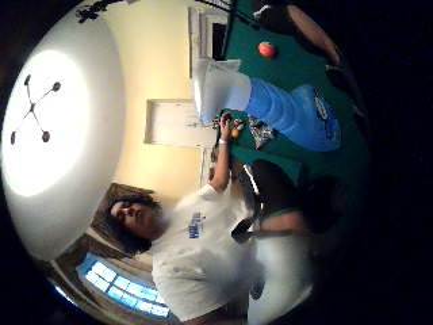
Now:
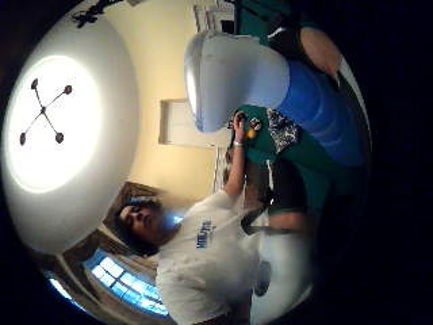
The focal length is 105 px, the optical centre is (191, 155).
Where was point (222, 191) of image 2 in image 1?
[209, 186]
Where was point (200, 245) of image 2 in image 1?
[193, 236]
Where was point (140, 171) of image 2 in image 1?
[125, 171]
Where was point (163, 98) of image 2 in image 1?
[149, 98]
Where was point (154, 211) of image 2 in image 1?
[145, 206]
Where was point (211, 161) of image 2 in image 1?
[197, 161]
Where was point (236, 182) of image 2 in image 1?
[222, 176]
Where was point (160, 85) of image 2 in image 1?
[147, 85]
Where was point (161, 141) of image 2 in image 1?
[147, 141]
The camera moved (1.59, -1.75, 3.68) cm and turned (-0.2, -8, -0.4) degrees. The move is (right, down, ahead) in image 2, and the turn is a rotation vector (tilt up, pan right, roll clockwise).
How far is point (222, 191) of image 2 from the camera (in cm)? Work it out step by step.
Match in image 1: (209, 186)
Lens distortion: small
Corrected for the turn = (209, 186) rotated by (0.2, 8, 0.4) degrees = (224, 187)
Disparity in y = 187 - 191 = -4 px, too small to triangulate
Depth by eye ≈ 54.0 cm
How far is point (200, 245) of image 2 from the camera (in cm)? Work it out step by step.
Match in image 1: (193, 236)
Lens distortion: too large to triangulate
Depth by eye ≈ 30.0 cm
